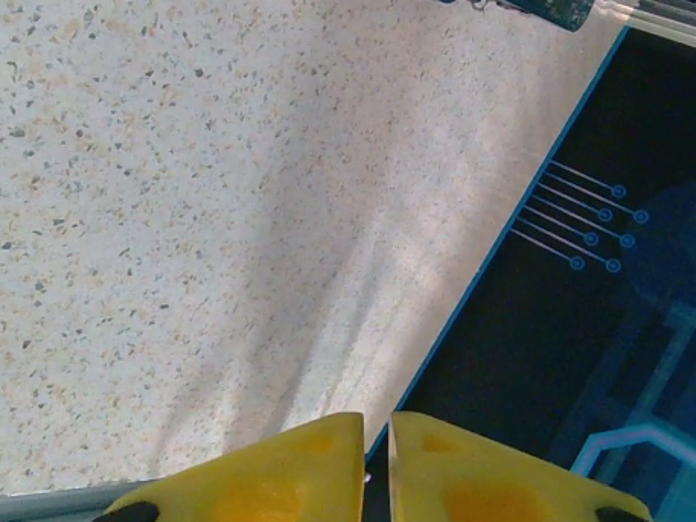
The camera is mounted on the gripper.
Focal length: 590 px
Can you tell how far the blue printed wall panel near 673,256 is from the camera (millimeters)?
About 713 millimeters
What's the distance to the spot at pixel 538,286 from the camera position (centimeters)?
About 75.7 centimeters
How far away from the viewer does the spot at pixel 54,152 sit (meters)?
About 0.195 meters
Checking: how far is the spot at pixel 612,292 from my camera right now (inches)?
About 28.6 inches
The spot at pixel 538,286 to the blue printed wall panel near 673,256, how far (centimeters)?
About 16.7 centimeters
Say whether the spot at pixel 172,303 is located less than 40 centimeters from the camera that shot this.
Yes
